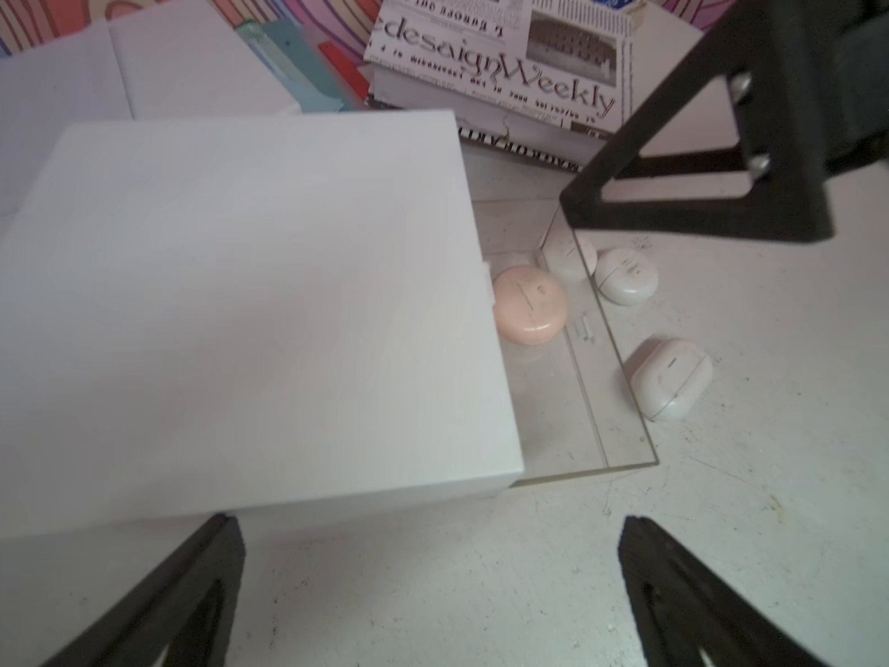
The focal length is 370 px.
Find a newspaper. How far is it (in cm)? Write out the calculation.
Position in the image: (537, 56)
Edges: (368, 44), (630, 70)
Apparent size = √((630 − 368)² + (70 − 44)²) = 263 px
Real size ≈ 26.0 cm
Depth = focal length × real size ÷ apparent size = 370 × 26.0 ÷ 263 = 36.6 cm
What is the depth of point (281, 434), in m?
0.104
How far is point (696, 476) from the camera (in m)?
0.248
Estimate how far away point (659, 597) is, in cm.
8.5
